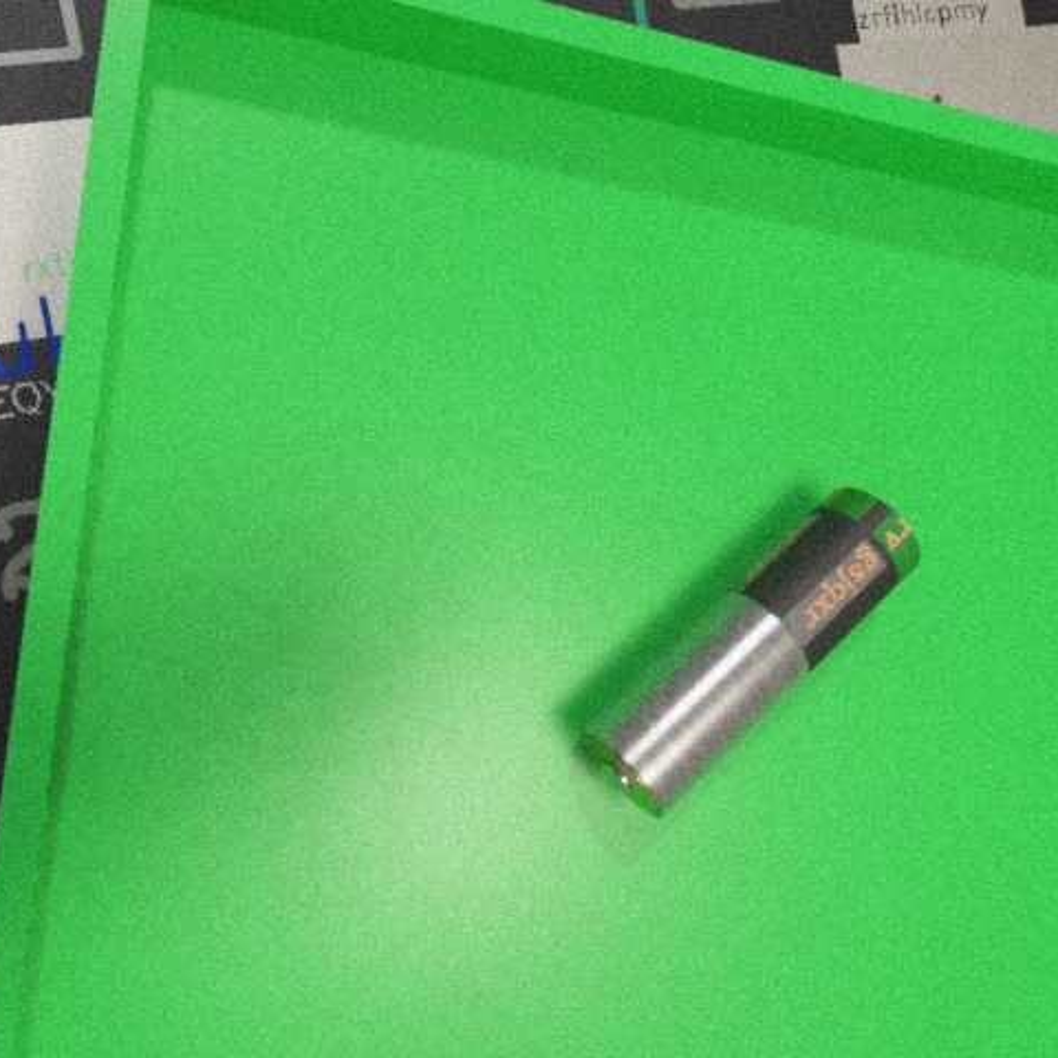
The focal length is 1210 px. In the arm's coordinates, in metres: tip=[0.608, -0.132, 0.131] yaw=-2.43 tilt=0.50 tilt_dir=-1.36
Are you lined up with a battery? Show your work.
Battery: pixel (750, 649)
Going straight down, the gripper lands at: (308, 758)
Offset right in the picture ~ 0.074 m
Offset up in the picture ~ 0.022 m
Picture right, in the arm's axes = (cos(yaw), sin(yaw)) = (cos(-2.43), sin(-2.43)) = (-0.757, -0.653)
Picture up, in the arm's axes = (-sin(yaw), cos(yaw)) = (0.653, -0.757)
Move = offset right * picture right + offset up * picture up = 0.074 * (-0.757, -0.653) + 0.022 * (0.653, -0.757) = (-0.042, -0.065) m
New position = tip + move = (0.608, -0.132) + (-0.042, -0.065) = (0.566, -0.197) m
Distance to move = sqrt((-0.042)**2 + (-0.065)**2) = 0.077 m
Lined up (within 0.02 m)? 0.077 >= 0.02, so no
